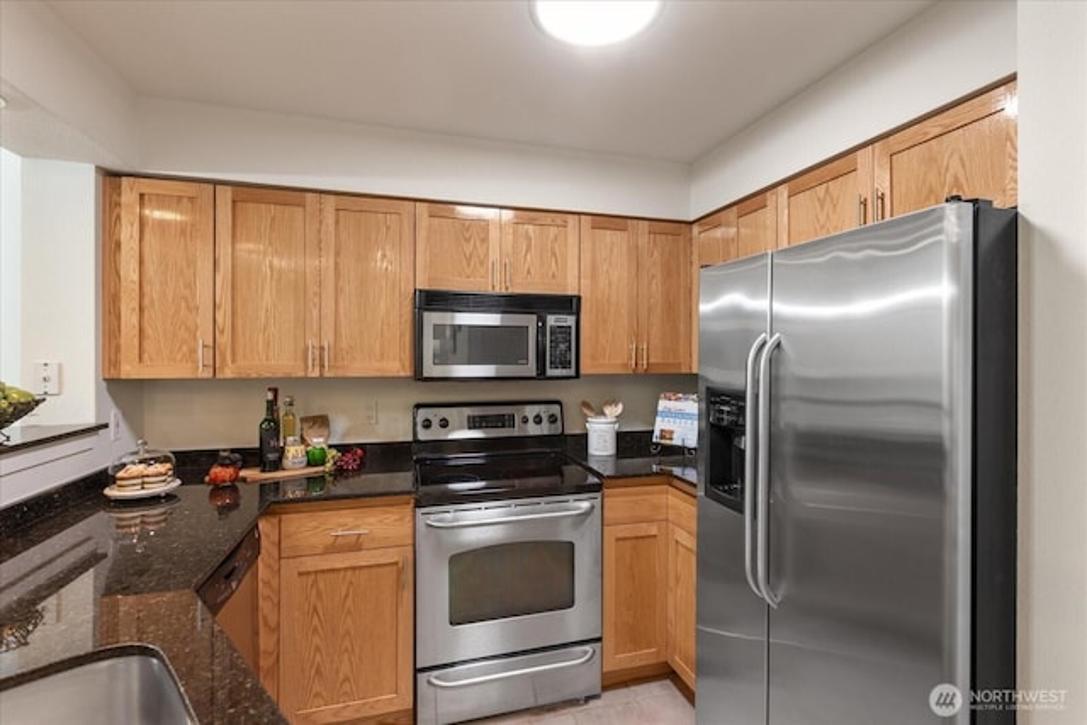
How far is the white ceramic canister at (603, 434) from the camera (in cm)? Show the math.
Edges: (601, 416), (601, 456)
True size ≈ 20.0 cm
Size in pixels = 456 − 416 = 40 px
Focal length ≈ 530 px
Depth = focal length × true size / size in pixels = 530 × 20.0 / 40 = 265.0 cm
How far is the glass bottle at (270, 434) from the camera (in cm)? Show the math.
Edges: (270, 386), (270, 471)
True size ≈ 35.6 cm
Size in pixels = 471 − 386 = 85 px
Depth = focal length × true size / size in pixels = 530 × 35.6 / 85 = 222.0 cm
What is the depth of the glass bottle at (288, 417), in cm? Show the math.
Edges: (287, 395), (290, 444)
True size ≈ 21.8 cm
Size in pixels = √((290 − 287)² + (444 − 395)²) = 49 px
Depth = focal length × true size / size in pixels = 530 × 21.8 / 49 = 235.8 cm
